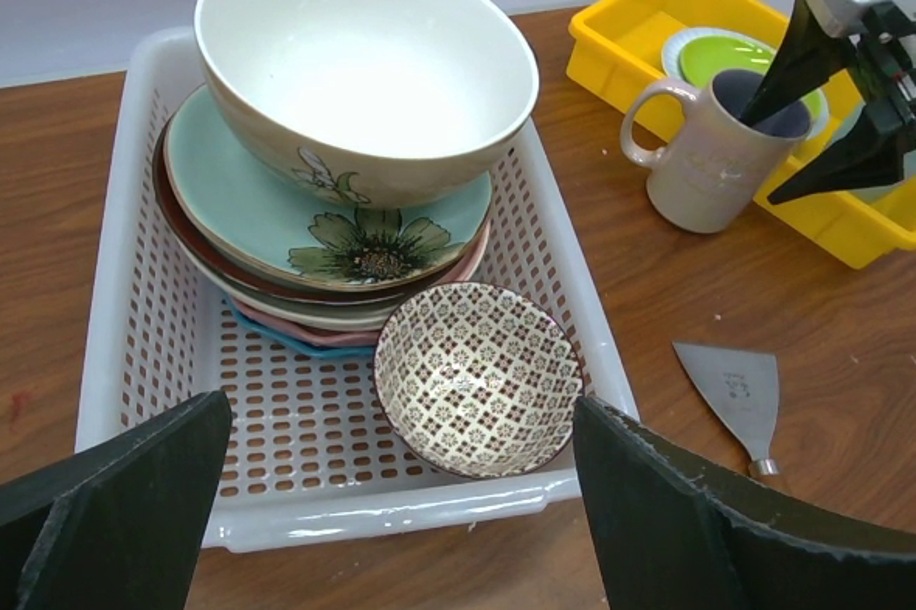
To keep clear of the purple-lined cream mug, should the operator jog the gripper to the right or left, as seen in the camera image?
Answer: left
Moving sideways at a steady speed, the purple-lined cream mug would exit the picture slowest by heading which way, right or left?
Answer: left
